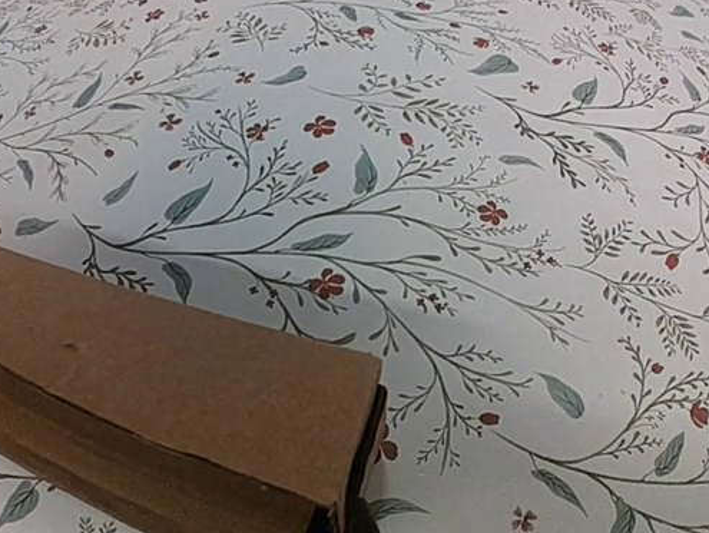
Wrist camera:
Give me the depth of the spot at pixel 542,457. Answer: The spot at pixel 542,457 appears at a camera distance of 18.1 cm.
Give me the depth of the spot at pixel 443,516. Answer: The spot at pixel 443,516 appears at a camera distance of 17.3 cm.
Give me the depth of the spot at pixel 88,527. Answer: The spot at pixel 88,527 appears at a camera distance of 17.0 cm.
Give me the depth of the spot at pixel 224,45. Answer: The spot at pixel 224,45 appears at a camera distance of 30.5 cm.
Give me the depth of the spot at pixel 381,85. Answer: The spot at pixel 381,85 appears at a camera distance of 27.8 cm.
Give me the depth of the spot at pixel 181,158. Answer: The spot at pixel 181,158 appears at a camera distance of 25.9 cm.
